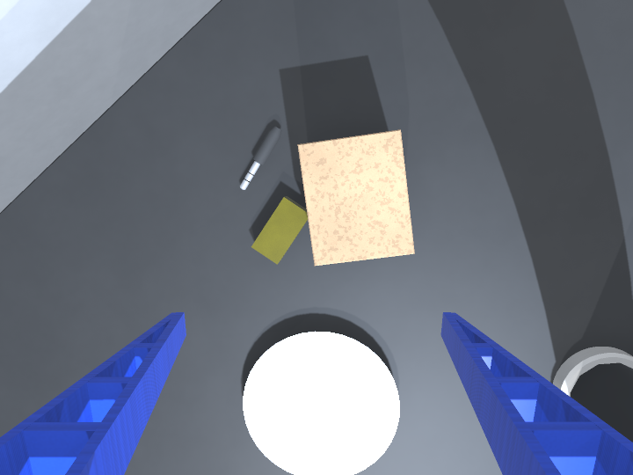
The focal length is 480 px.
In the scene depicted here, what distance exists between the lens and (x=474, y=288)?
46.3 centimetres

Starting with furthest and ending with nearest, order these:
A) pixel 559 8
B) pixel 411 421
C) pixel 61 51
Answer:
pixel 61 51
pixel 411 421
pixel 559 8

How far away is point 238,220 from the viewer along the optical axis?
0.471m

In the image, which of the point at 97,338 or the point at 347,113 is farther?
the point at 97,338

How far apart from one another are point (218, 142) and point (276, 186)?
7.0cm

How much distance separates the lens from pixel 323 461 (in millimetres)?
483

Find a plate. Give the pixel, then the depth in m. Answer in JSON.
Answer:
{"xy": [321, 405], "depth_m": 0.485}

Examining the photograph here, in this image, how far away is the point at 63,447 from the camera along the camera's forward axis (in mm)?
113

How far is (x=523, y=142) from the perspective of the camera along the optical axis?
1.450 feet

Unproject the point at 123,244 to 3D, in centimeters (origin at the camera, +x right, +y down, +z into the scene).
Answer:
(-19.3, 0.7, 48.2)

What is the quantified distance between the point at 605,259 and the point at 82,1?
829 millimetres

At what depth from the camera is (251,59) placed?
450 mm

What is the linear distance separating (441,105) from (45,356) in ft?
1.554

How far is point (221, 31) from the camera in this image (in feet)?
1.471

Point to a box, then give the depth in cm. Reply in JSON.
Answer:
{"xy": [357, 198], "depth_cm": 36.6}

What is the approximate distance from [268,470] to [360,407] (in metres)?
0.120

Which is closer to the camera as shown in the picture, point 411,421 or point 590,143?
point 590,143

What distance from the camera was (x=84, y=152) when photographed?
473 mm

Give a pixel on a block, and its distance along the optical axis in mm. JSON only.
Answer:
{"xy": [280, 230], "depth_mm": 449}

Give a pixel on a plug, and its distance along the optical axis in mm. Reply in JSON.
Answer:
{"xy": [262, 154], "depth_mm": 448}

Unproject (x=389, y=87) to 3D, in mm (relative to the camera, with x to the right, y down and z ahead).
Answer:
(67, -138, 444)
